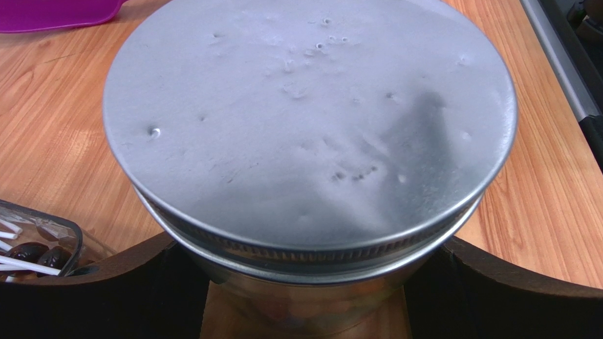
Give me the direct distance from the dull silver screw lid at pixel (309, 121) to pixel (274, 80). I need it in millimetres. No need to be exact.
12 mm
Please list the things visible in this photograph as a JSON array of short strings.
["jar with a silver metal lid", "black gripper fingers", "clear container with dark round items and white sticks", "purple object", "wood-grain surface", "grey and black edge"]
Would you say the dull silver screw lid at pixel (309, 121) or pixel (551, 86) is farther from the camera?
Pixel (551, 86)
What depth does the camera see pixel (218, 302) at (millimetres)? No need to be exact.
108 mm
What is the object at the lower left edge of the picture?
A clear container holding white sticks and dark round items
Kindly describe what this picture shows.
A jar with a dented silver metal lid is positioned between two black gripper fingers above a wood-grain surface, with a clear container to the left and part of a purple object at the upper left.
